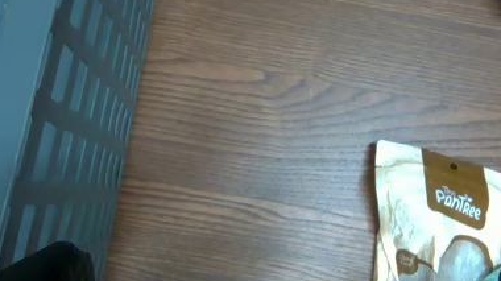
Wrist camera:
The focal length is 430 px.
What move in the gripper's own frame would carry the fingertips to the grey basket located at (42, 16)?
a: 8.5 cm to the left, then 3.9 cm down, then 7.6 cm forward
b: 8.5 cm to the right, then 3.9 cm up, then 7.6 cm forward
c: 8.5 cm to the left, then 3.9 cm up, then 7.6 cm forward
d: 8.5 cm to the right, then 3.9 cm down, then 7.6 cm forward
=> c
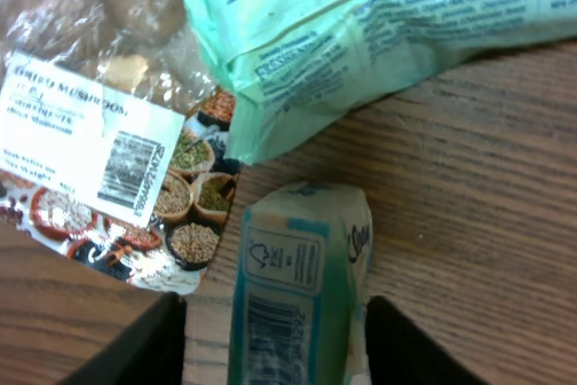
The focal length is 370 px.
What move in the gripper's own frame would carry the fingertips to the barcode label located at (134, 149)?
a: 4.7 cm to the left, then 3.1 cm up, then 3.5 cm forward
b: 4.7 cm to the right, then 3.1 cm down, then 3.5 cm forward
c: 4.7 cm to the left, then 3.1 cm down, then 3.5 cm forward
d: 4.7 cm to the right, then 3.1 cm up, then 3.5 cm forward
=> a
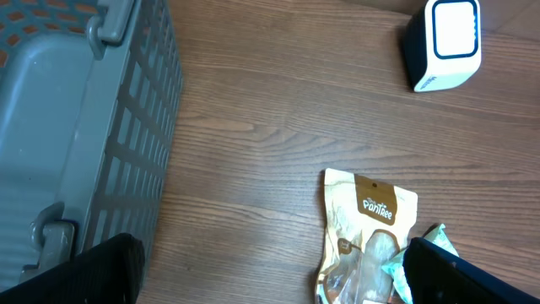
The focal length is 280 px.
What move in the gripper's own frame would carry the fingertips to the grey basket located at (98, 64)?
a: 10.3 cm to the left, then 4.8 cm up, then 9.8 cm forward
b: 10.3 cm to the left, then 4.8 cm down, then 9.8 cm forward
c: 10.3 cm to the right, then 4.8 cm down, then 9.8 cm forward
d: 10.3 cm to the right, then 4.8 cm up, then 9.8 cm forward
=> a
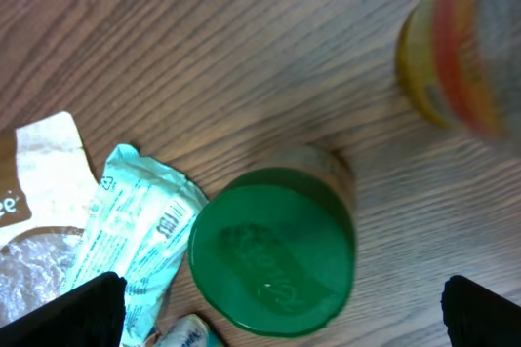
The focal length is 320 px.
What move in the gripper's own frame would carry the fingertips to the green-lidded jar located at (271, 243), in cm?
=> 0.7 cm to the left, then 0.1 cm up, then 2.1 cm forward.
